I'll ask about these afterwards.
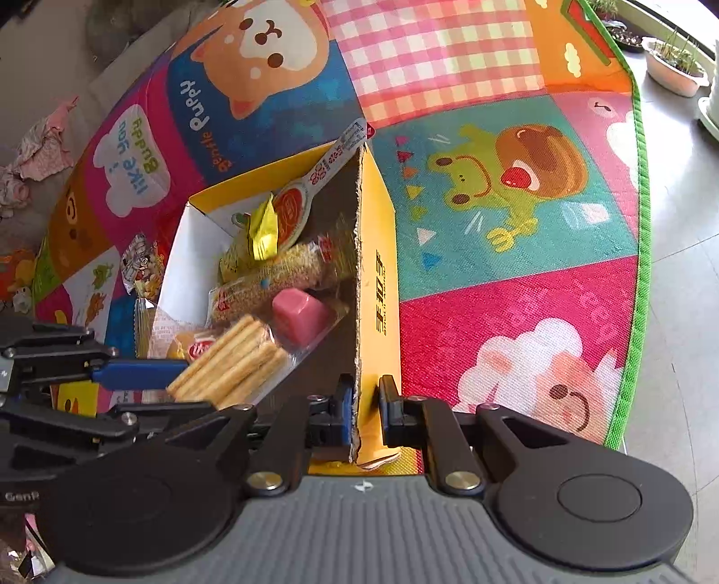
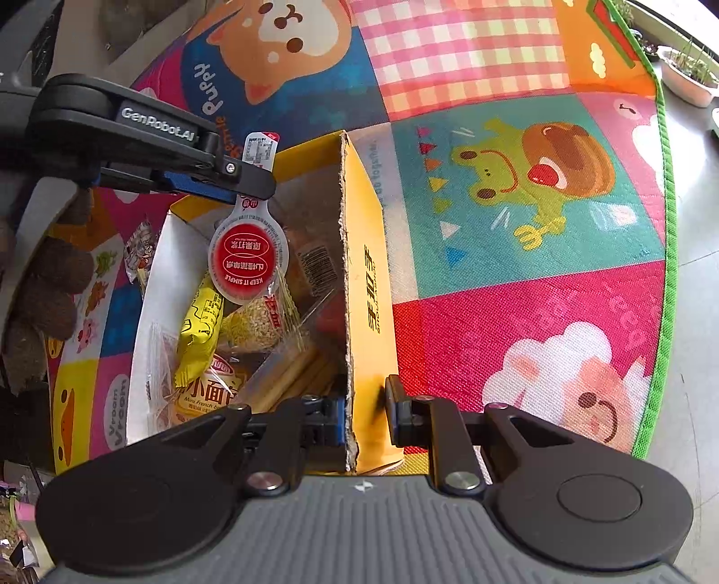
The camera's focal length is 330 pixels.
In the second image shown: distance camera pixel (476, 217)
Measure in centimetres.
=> 23 cm
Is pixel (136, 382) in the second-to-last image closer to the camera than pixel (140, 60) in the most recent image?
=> yes
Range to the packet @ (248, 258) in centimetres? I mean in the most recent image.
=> 20 cm
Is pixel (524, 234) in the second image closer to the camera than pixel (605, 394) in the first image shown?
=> no
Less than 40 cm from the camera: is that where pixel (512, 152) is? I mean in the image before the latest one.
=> yes
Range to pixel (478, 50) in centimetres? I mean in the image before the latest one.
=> 25 cm
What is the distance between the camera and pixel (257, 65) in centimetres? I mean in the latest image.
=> 26 cm
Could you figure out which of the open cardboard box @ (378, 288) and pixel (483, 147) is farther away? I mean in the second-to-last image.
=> pixel (483, 147)
